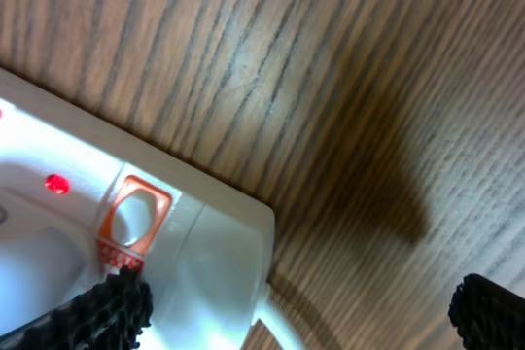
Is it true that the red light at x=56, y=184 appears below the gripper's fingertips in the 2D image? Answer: no
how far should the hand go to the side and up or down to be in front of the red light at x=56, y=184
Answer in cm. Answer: left by 7 centimetres, up by 3 centimetres
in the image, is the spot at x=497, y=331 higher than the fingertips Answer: no
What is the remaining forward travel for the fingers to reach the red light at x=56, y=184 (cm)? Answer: about 1 centimetre
